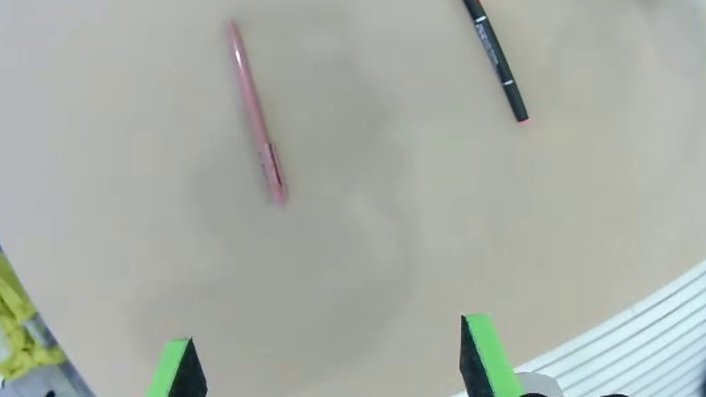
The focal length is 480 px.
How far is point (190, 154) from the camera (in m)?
0.357
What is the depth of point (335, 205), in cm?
37.0
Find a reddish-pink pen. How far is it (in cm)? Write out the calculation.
Pixel: (274, 178)
Edge pixels: (229, 23), (281, 203)
Span in the image = √((281 − 229)² + (203 − 23)²) = 187 px
Real span ≈ 14.1 cm
Depth = focal length × real span / span in the image = 480 × 14.1 / 187 = 36.2 cm
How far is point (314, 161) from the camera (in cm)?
36.1
